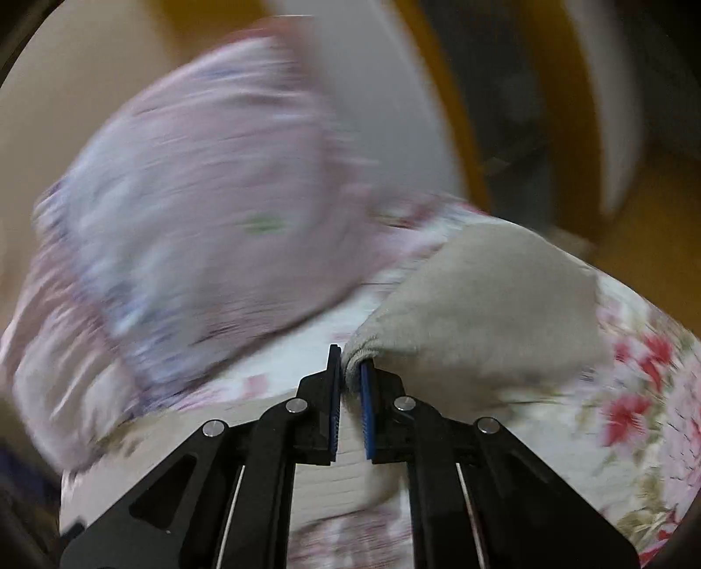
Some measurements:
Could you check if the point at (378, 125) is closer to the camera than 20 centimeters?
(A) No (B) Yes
(A)
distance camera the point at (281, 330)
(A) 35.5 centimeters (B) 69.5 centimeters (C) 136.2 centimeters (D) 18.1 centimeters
(A)
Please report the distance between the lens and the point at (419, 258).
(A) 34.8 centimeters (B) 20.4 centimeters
(A)
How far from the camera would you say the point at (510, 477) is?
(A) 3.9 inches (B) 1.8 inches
(B)
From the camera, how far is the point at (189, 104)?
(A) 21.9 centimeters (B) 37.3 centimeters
(A)
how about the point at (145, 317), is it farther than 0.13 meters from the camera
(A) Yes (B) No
(A)
